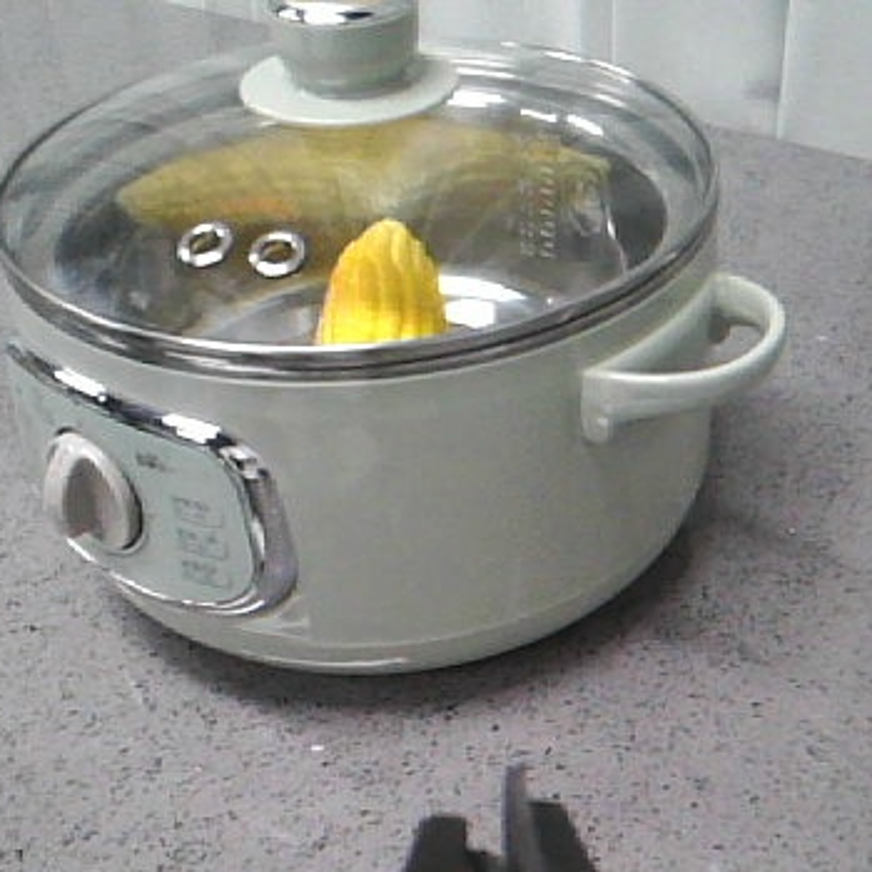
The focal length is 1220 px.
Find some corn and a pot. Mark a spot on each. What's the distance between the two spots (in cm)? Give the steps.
Corn: pixel (384, 292), depth ≈ 42.5 cm
Pot: pixel (350, 487), depth ≈ 34.7 cm
Gap in the image plane ≈ 7.3 cm
Depth gap = 42.5 - 34.7 = 7.8 cm
Total distance = sqrt(gap in the image plane^2 + depth gap^2) = sqrt(7.3^2 + 7.8^2) = 10.7 cm
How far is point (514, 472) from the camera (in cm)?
35.6
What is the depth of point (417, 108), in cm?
37.3
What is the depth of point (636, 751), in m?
0.399
